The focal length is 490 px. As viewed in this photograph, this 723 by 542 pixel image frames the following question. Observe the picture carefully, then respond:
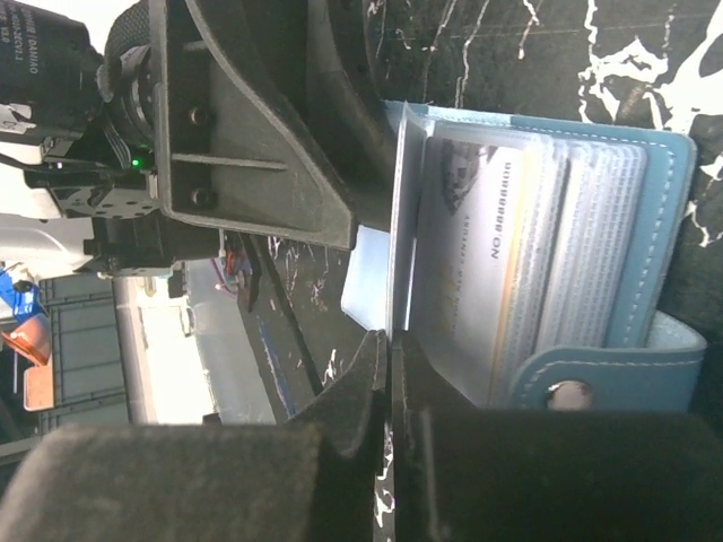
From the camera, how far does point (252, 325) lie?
52.6 cm

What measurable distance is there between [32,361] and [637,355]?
118.24 inches

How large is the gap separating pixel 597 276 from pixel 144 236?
0.456m

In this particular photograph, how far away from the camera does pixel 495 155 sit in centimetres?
11.9

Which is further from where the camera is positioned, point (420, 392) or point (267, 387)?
point (267, 387)

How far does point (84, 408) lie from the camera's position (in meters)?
2.328

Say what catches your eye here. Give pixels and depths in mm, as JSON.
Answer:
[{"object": "card holder", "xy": [642, 226], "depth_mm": 106}]

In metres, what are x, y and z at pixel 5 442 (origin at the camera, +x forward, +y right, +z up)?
(2.430, -1.686, -0.814)

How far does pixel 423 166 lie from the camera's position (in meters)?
0.141

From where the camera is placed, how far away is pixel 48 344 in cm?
254.5

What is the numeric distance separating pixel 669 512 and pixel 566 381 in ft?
0.243

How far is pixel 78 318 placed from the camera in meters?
2.610

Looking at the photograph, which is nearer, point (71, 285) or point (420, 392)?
point (420, 392)

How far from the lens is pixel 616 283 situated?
0.362ft

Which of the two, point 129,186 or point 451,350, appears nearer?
point 451,350

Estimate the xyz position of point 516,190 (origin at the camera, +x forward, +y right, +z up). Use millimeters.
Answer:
(114, 37, 19)

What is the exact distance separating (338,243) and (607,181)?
3.15 inches

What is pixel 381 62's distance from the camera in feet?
0.711
